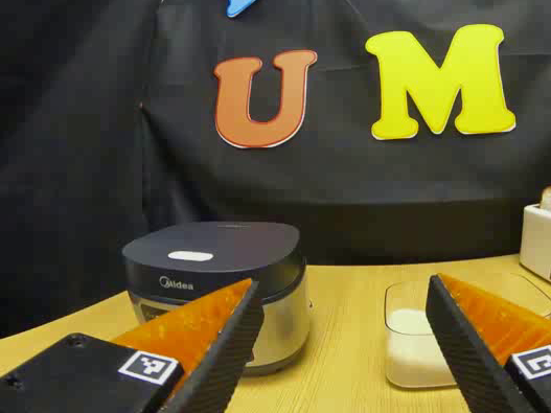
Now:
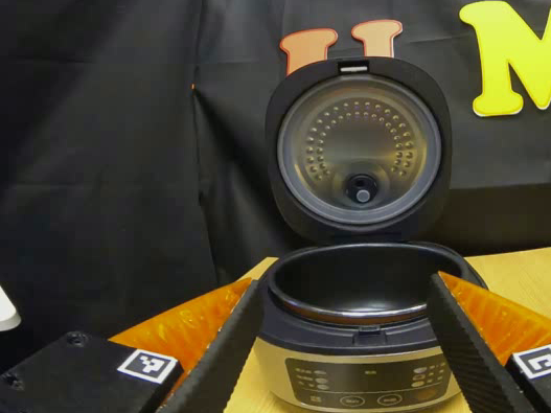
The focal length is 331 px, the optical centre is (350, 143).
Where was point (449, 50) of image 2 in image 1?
[355, 78]
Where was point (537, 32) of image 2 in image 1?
[437, 61]
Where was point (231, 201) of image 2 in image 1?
[169, 207]
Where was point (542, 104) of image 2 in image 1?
[437, 128]
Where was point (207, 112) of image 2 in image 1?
[152, 128]
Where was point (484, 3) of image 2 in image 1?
[389, 34]
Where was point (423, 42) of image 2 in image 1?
[334, 70]
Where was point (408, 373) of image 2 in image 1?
hidden
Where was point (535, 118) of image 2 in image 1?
[432, 142]
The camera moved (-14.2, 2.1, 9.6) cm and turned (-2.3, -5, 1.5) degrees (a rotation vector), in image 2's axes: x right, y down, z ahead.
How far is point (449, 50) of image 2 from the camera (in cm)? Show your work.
Same point in image 1: (355, 78)
Lens distortion: too large to triangulate
Estimated depth: about 66.9 cm
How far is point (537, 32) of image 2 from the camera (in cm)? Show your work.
Same point in image 1: (437, 61)
Lens distortion: too large to triangulate
Estimated depth: about 58.2 cm
